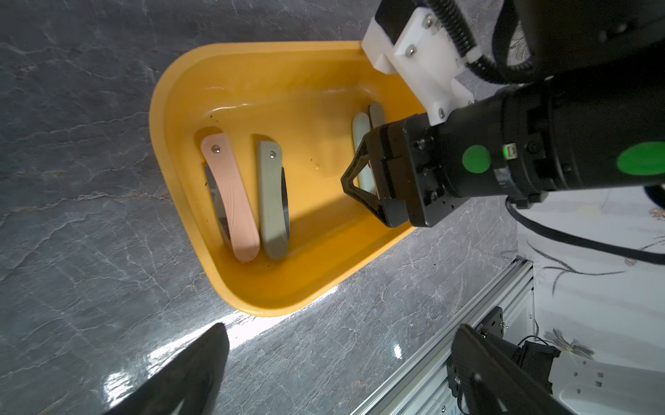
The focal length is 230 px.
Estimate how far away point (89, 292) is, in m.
0.152
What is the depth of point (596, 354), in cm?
55.8
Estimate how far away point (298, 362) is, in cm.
24.3
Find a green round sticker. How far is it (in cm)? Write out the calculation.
Location: (476, 159)
Edge pixels: (476, 145), (476, 173)
Size in pixels = 173 - 145 = 28 px
Real size ≈ 1.5 cm
Depth = focal length · real size / size in pixels = 230 · 1.5 / 28 = 12.3 cm
